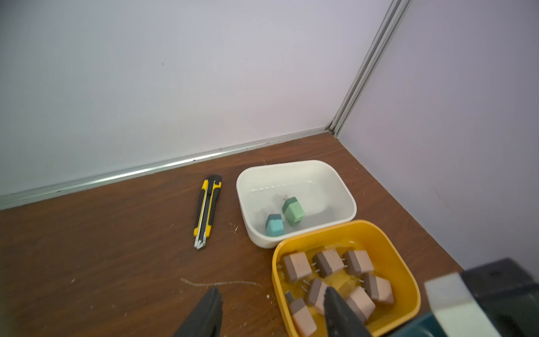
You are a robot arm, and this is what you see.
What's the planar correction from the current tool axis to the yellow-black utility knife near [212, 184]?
12.9 cm to the left / 10.7 cm down.
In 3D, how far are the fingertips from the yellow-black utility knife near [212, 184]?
35.8 cm.
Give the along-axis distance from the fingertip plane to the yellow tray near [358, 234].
25.2 cm.
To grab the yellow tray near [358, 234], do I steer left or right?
Right.
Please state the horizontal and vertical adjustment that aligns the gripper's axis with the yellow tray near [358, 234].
18.9 cm to the right / 18.6 cm down.
